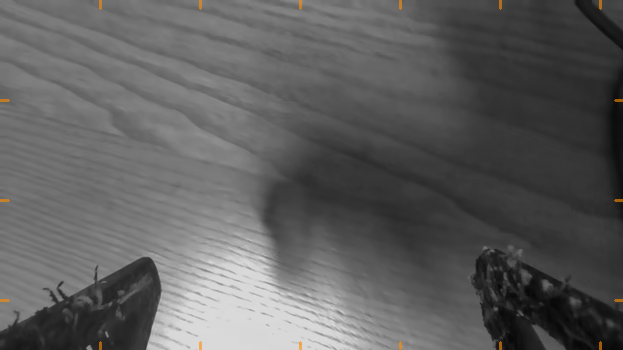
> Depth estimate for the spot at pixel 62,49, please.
The spot at pixel 62,49 sits about 173 mm away.
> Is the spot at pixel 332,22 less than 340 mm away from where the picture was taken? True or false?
true
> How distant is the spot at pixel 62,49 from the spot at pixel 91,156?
About 64 mm apart.
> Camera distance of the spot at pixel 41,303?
That's 161 mm.
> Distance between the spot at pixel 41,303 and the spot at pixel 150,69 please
Around 134 mm.
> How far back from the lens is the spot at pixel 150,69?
I'd estimate 165 mm.
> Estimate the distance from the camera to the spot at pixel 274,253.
Maybe 148 mm.
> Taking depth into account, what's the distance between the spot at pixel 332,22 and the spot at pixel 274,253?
My estimate is 115 mm.
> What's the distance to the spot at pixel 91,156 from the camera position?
165 mm.
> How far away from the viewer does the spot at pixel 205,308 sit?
The depth is 150 mm.
